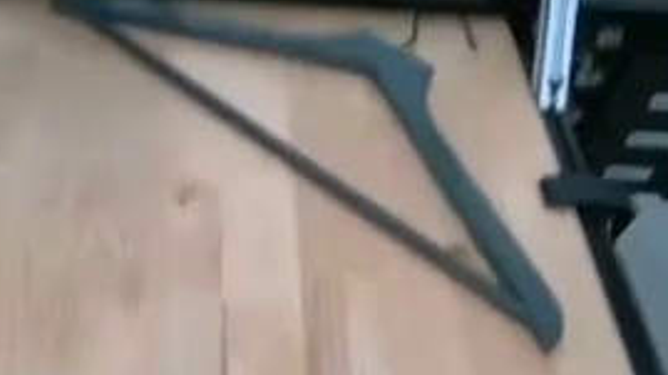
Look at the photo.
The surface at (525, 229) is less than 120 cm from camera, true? yep
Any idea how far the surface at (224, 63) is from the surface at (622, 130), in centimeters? Approximately 38.6 cm.
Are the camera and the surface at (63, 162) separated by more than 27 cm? yep
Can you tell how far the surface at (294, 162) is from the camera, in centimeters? Maybe 55.3 cm.
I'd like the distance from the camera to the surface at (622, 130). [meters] 0.802 m or so.
